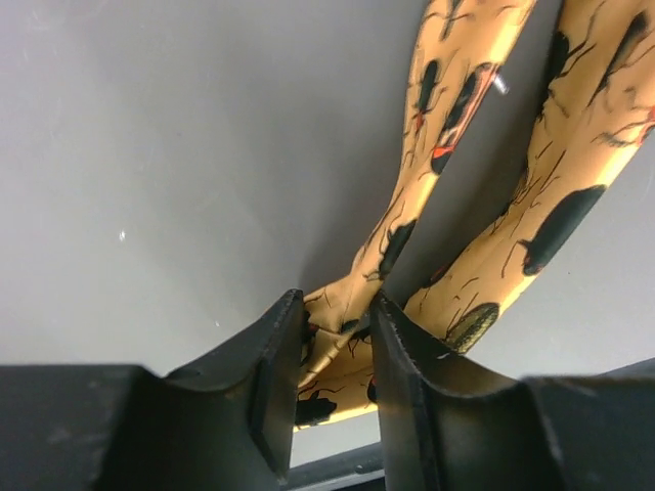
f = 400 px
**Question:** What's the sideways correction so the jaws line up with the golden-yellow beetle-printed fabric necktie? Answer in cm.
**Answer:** right by 6.1 cm

